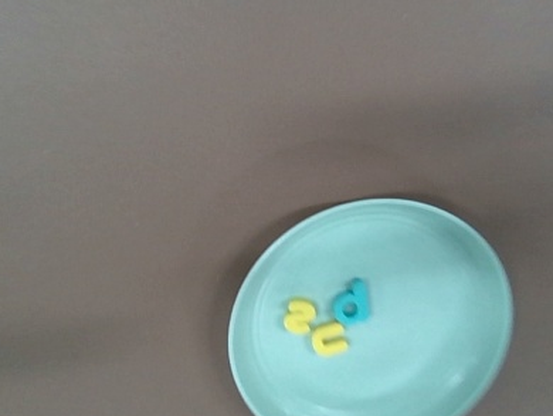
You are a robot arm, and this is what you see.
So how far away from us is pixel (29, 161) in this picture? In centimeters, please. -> 35
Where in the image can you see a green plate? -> (431, 378)
